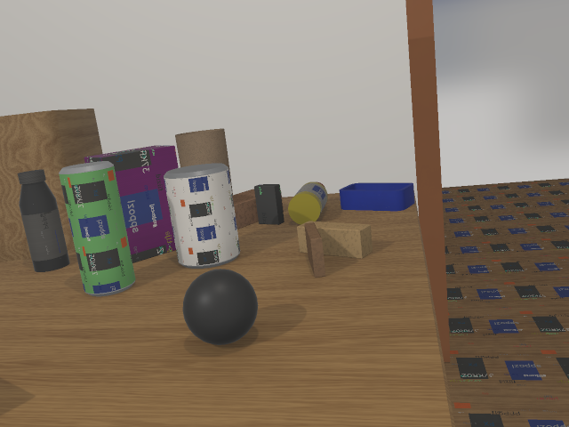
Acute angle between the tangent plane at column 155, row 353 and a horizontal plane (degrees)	0
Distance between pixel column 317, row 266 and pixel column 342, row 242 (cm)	6
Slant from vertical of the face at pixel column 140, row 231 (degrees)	0
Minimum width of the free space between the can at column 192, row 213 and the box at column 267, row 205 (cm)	12
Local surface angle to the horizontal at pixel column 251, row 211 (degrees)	90
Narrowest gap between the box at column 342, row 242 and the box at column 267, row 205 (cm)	13
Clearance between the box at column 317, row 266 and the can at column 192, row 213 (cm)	9
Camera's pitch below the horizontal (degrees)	13
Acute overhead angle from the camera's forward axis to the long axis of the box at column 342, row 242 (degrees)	53
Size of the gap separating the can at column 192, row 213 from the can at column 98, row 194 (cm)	5
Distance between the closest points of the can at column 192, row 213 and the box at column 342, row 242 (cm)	7
